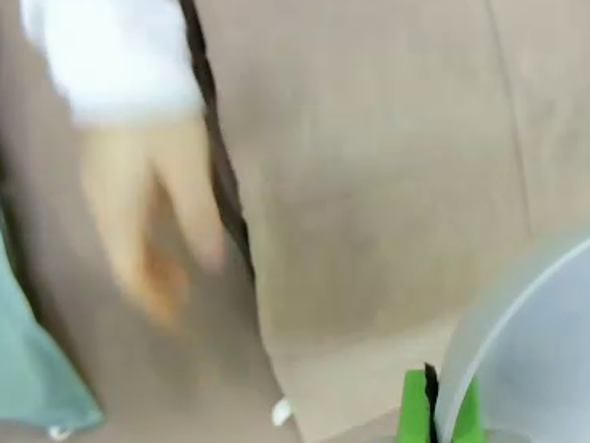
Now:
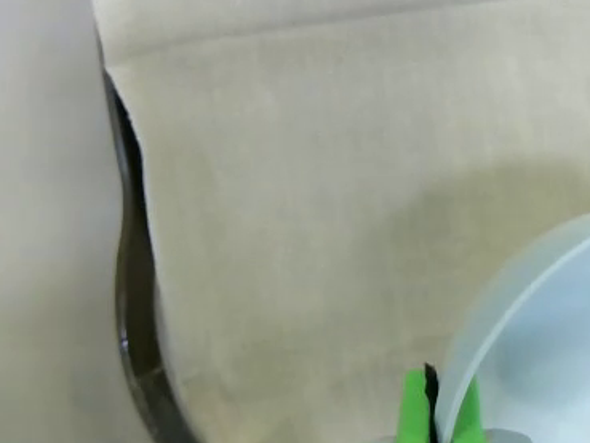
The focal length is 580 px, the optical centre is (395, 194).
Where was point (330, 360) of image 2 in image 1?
[252, 144]
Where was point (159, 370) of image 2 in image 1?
hidden
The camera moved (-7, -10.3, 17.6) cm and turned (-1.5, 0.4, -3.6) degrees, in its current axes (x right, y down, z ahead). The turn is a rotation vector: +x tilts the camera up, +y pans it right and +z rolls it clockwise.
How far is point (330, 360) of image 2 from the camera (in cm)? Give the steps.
Match in image 1: (252, 144)
Lens distortion: small
Without the rotation = (252, 144) rotated by (1.5, -0.4, 3.6) degrees = (251, 120)
Parallax in y = 120 − 360 = -240 px
Pixels from centre = 120 − 194 = -74 px
Depth = (focal length × move down − pixels from centre × move ahead) ÷ parallax = (580 × (-10.3) − (-74) × 17.6) ÷ (-240) = (-5974 − (-1302.4)) ÷ (-240) = -4671.6 ÷ (-240) = 19.5 cm
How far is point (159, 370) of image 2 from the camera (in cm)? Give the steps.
Match in image 1: hidden, so can't triangulate
Depth ≈ 18.5 cm
